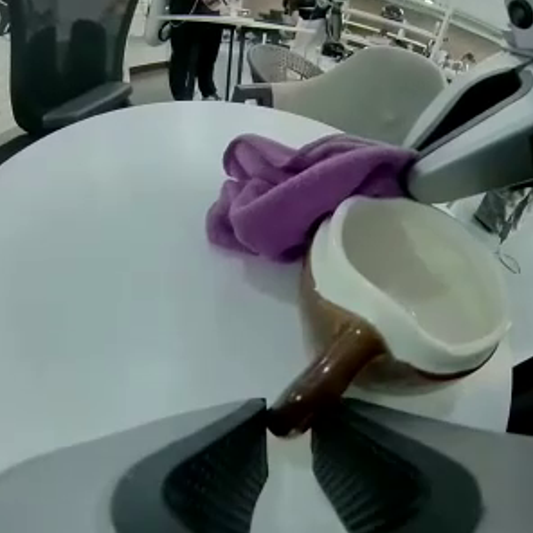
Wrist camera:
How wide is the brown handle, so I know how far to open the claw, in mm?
About 16 millimeters

